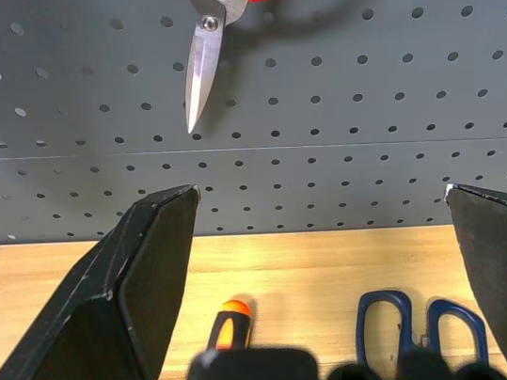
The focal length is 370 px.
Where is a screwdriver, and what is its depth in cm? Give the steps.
Position in the image: (229, 324)
Opposite edges: (213, 322), (251, 328)
Apparent size = √((251 - 213)² + (328 - 322)²) = 38 px
Real size ≈ 2.7 cm
Depth = focal length × real size / apparent size = 370 × 2.7 / 38 = 26.3 cm
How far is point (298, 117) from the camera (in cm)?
23.6
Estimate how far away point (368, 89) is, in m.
0.22
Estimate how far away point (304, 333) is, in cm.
26.6
